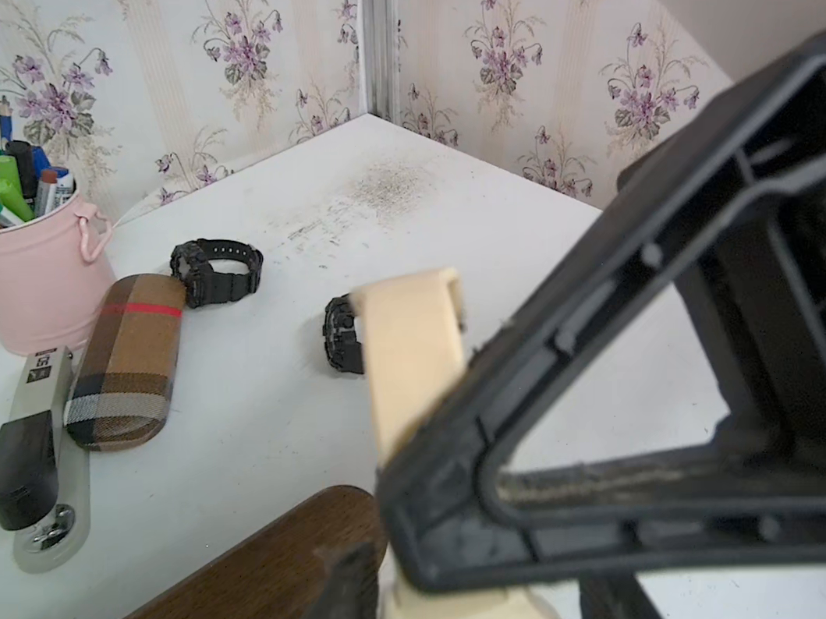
Could you tell me how long the plaid cylinder at (120, 395) is in the real world? Use millimetres. Leave out the unit.
150
Not the length, the width: how wide is the plaid cylinder at (120, 395)? Use millimetres. Leave out the unit.
64
Please tell me the depth of the plaid cylinder at (120, 395) as seen from the camera. Use millimetres. Leave out the unit.
369
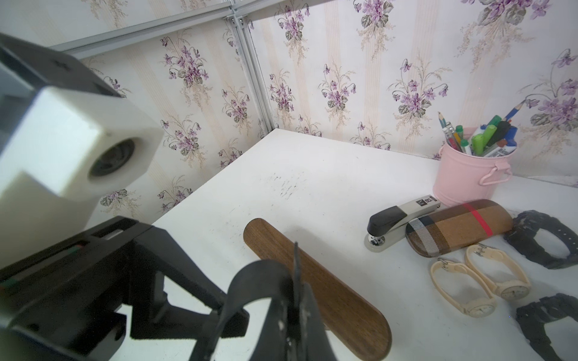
Could you tell me how long the tan plaid case at (444, 231) is in the real world? Use millimetres. Leave out the unit.
159
Please tell me the depth of the stapler at (386, 226) as seen from the camera. Use millimetres. Leave out the unit.
332
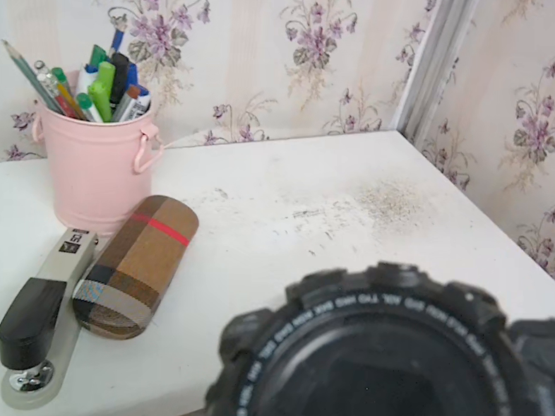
Could you tell me how long the stapler at (38, 330) is in the real world? Use millimetres. Leave out the unit.
144
Please tell me the depth of the stapler at (38, 330) as seen from the camera. Use millimetres. Leave out the unit.
316
